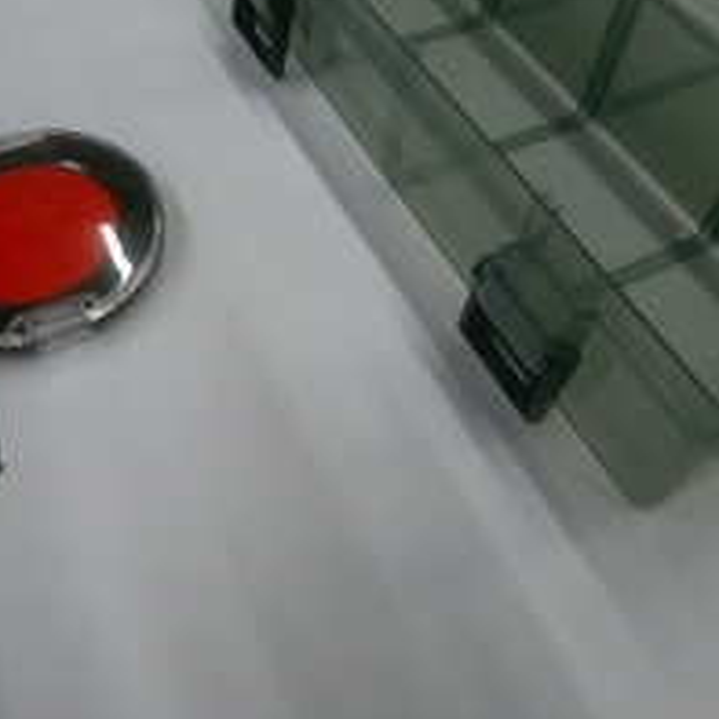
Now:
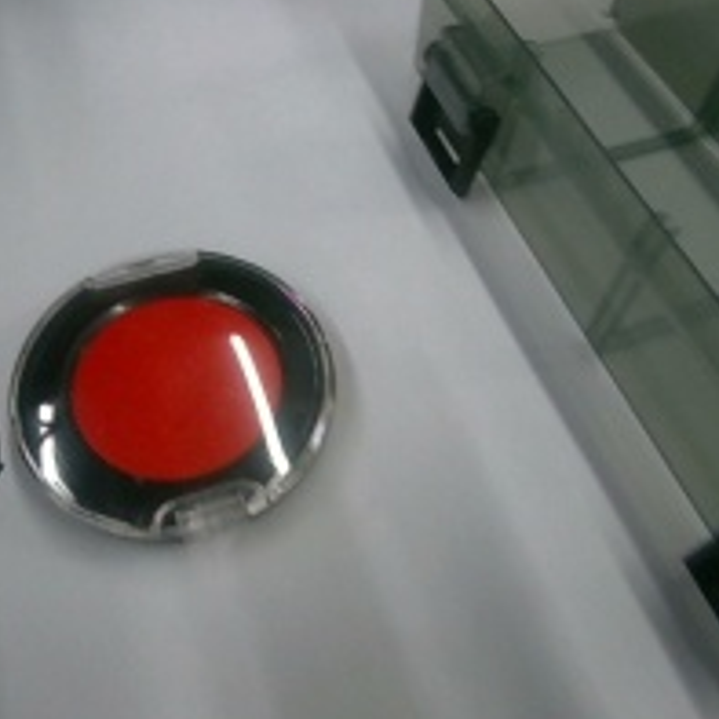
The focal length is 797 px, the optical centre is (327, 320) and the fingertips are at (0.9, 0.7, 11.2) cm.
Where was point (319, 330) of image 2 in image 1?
[151, 182]
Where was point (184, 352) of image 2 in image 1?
[34, 207]
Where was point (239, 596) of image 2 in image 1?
[88, 389]
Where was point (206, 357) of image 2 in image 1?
[53, 210]
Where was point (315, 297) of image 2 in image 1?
[149, 158]
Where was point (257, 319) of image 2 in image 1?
[97, 178]
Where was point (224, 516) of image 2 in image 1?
[68, 322]
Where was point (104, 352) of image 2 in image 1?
out of view
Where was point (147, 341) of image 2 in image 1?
[1, 202]
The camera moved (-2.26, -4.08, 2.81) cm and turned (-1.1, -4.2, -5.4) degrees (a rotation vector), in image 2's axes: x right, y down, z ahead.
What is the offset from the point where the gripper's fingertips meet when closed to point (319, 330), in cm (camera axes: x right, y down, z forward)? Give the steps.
Match in image 1: (151, 182)
Lens distortion: small
With the camera's turn undone = (151, 182) rotated by (1.1, 4.2, 5.4) degrees = (225, 155)
Disparity in y = 155 - 330 = -175 px
Pixels from centre = 155 - 320 = -165 px
Depth = (focal length × move down - pixels from centre × move ahead) / disparity = (797 × (-4.08) - (-165) × 2.81) / (-175) = (-3251.76 - (-463.65)) / (-175) = -2788.11 / (-175) = 15.9 cm
Right of the camera = (x - centre x) × depth / focal length = (319 - 327) × 15.9 / 797 = -0.2 cm
Down from the camera = (y - centre y) × depth / focal length = (330 - 320) × 15.9 / 797 = 0.2 cm
From the fingertips = (right, down, depth) - fingertips = (-0.2, 0.2, 15.9) - (0.9, 0.7, 11.2) = (-1.1, -0.5, 4.7) cm
Between the fingers? no
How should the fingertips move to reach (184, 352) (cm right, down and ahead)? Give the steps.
Match in image 1: (34, 207)
Lens distortion: small
With the camera's turn undone = (34, 207) rotated by (1.1, 4.2, 5.4) degrees = (110, 170)
Disparity in y = 170 - 352 = -182 px
Pixels from centre = 170 - 320 = -150 px
Depth = (focal length × move down - pixels from centre × move ahead) / disparity = (797 × (-4.08) - (-150) × 2.81) / (-182) = (-3251.76 - (-421.5)) / (-182) = -2830.26 / (-182) = 15.6 cm
Right of the camera = (x - centre x) × depth / focal length = (184 - 327) × 15.6 / 797 = -2.8 cm
Down from the camera = (y - centre y) × depth / focal length = (352 - 320) × 15.6 / 797 = 0.6 cm
From the fingertips = (right, down, depth) - fingertips = (-2.8, 0.6, 15.6) - (0.9, 0.7, 11.2) = (-3.7, -0.1, 4.4) cm
Between the fingers? no
